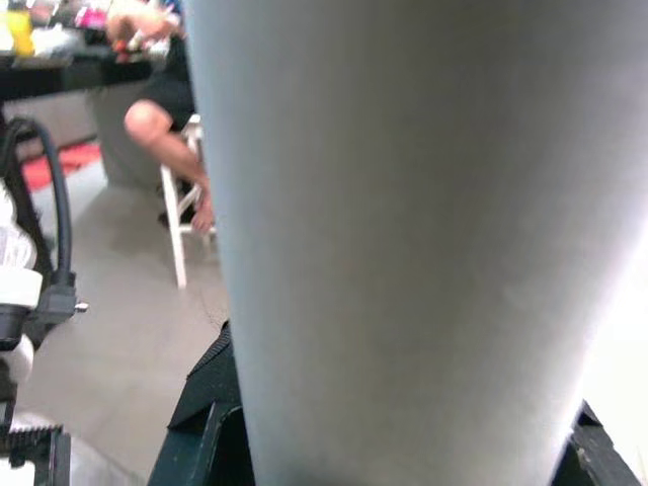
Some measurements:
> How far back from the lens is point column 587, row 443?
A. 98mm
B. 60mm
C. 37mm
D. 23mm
B
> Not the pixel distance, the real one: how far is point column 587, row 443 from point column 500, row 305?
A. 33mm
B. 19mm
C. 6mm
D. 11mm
A
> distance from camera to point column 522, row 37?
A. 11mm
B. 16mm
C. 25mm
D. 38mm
D
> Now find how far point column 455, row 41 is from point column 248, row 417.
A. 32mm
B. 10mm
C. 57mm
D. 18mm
C
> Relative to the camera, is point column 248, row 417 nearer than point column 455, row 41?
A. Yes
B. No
B
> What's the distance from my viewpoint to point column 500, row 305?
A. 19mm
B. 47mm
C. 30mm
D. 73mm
B
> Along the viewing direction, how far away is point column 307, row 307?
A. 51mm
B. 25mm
A
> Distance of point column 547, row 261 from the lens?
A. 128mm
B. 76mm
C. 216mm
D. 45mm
D
